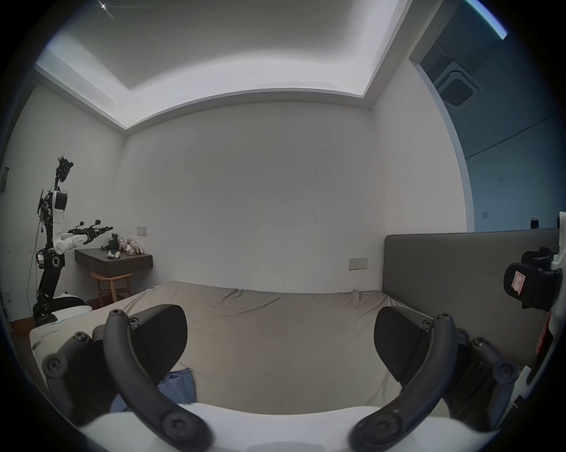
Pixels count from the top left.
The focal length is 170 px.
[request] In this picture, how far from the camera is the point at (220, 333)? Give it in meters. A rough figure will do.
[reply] Its depth is about 0.68 m.
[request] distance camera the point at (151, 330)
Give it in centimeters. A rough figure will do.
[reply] 5 cm, roughly.
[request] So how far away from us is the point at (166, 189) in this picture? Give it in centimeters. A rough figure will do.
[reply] Somewhere near 143 cm.
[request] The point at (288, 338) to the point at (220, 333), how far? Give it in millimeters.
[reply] About 334 mm, straight-line.
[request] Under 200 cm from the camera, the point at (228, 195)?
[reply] yes
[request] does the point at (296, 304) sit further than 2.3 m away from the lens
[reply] no
